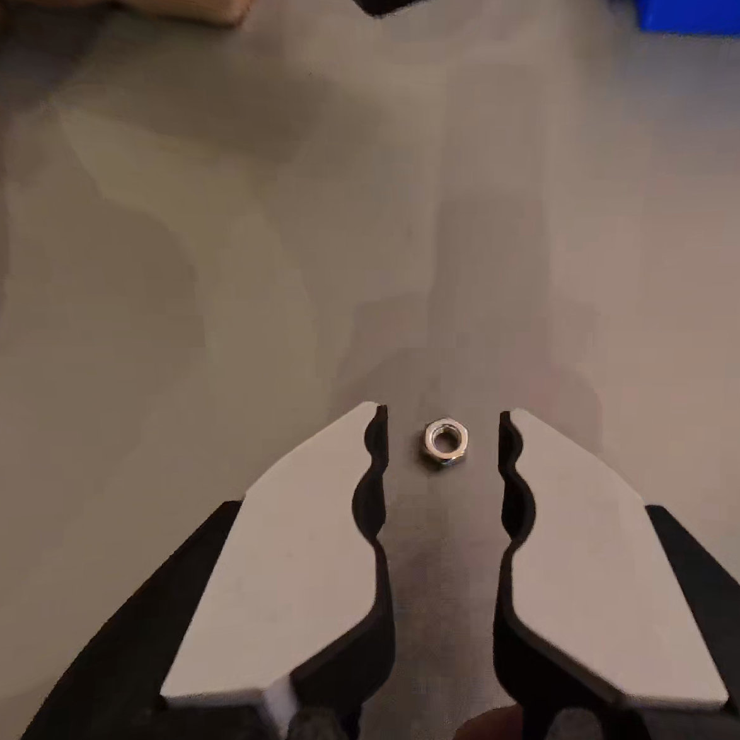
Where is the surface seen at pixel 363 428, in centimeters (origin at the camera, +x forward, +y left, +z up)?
(11.6, 0.0, -1.4)

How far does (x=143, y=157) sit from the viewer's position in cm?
26.4

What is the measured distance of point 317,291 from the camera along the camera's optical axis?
225mm

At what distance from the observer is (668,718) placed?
1.99 inches

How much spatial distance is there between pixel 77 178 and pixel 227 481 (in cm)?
15.8

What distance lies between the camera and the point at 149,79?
285mm

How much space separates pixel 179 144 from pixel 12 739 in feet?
0.788

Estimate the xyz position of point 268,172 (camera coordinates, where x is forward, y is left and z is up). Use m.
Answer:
(0.255, 0.041, 0.085)

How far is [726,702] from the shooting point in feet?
0.168

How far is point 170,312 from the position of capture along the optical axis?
0.740ft

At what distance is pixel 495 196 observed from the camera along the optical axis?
0.788 ft

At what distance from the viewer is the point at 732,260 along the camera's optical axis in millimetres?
214

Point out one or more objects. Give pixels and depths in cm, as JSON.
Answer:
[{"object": "small steel hex nut", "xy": [446, 445], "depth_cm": 18.9}, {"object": "table", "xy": [233, 232], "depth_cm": 24.1}]

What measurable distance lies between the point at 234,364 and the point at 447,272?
0.096 meters
